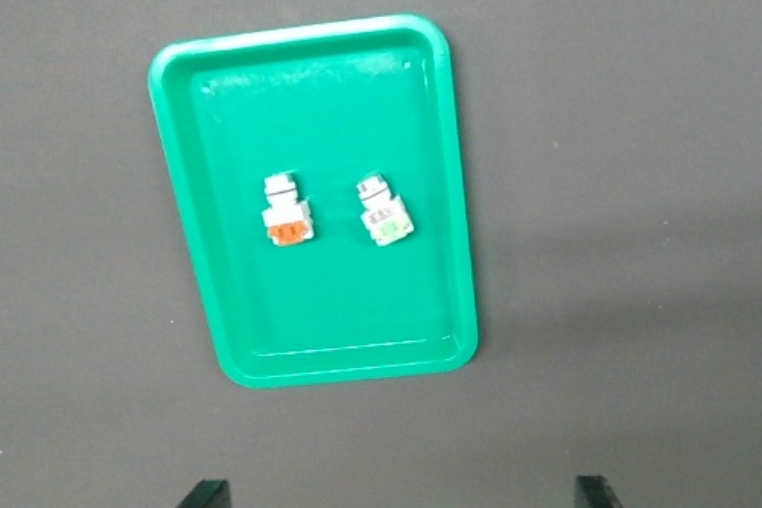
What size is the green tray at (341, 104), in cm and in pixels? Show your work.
Real size ≈ 33.2 cm
Edges: (294, 27), (337, 381)
Size in pixels = √((337 - 294)² + (381 - 27)²) = 357 px
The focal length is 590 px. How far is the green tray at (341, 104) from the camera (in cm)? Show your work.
Distance = focal length × real size / size in pixels = 590 × 33.2 / 357 = 54.9 cm
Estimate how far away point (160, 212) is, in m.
0.58
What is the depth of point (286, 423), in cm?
65.0
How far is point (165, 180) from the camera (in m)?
0.56
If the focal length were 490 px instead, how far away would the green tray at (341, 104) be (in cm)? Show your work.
Distance = focal length × real size / size in pixels = 490 × 33.2 / 357 = 45.6 cm
